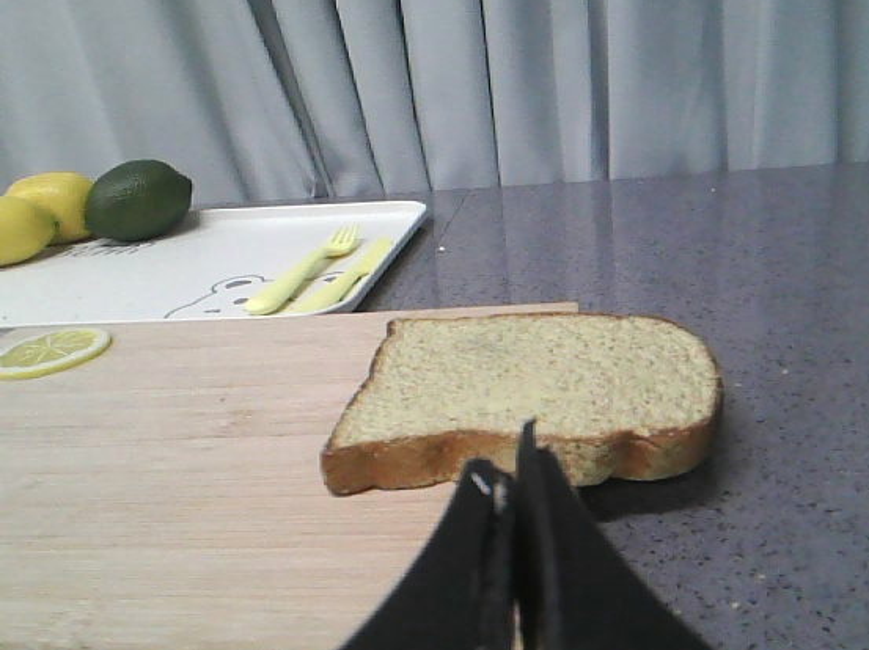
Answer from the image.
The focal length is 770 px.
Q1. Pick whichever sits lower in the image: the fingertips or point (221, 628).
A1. Point (221, 628) is lower in the image.

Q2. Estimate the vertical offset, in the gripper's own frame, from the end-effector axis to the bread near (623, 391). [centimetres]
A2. Shift 6.0 centimeters down.

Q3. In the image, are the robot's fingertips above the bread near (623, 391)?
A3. No.

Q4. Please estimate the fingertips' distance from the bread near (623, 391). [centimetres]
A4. Around 17.5 centimeters to the bread.

